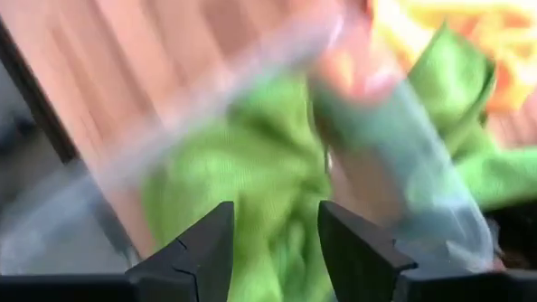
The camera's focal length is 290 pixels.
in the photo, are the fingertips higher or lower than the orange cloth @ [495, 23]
lower
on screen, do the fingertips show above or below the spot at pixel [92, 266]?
above
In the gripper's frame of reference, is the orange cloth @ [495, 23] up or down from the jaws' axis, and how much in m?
0.084 up
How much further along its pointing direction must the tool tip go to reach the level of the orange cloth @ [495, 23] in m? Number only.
0.210
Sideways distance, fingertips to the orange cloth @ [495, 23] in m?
0.219 to the right
